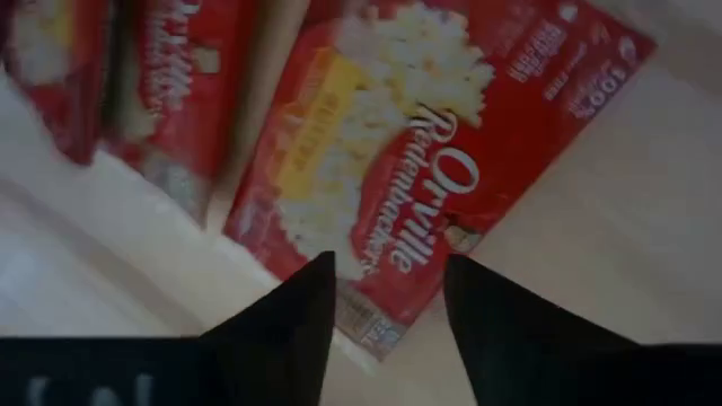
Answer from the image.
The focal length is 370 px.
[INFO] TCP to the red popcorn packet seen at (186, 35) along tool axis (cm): 5.6
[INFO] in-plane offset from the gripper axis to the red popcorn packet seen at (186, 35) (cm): left 7.8 / up 7.0
